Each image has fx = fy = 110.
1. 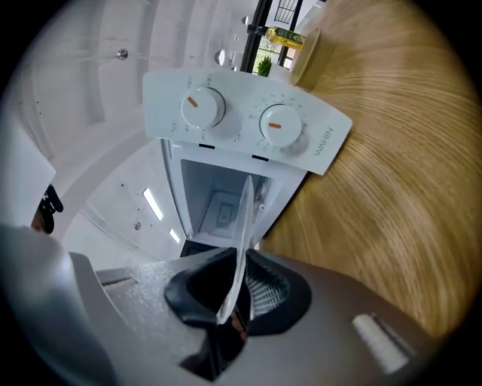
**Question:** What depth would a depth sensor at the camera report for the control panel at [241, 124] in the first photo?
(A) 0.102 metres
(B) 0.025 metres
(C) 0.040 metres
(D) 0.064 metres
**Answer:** A

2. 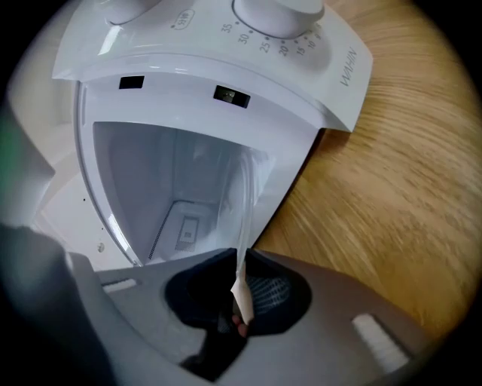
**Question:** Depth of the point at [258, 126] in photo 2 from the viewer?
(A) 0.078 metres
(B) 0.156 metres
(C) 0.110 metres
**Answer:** A

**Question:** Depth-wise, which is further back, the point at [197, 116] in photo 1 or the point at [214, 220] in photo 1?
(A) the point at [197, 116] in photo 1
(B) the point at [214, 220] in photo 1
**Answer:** B

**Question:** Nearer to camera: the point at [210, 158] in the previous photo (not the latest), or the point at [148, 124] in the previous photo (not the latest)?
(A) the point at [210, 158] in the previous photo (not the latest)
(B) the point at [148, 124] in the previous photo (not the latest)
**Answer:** B

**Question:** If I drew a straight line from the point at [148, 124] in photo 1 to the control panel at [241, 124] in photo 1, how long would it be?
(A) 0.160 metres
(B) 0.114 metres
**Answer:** B

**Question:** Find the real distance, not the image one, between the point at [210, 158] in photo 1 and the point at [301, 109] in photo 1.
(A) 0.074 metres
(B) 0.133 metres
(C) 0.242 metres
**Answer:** B

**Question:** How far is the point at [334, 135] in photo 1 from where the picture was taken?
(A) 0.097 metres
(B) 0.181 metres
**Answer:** A

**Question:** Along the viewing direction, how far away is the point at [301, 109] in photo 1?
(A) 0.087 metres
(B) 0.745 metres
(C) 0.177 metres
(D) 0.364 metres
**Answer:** A

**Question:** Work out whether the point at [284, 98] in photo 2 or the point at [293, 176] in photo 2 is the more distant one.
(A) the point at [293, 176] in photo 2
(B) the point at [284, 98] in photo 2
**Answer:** A

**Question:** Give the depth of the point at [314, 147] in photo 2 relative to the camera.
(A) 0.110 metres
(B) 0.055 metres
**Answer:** A

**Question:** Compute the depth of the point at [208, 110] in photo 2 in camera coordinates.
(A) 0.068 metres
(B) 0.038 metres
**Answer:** A

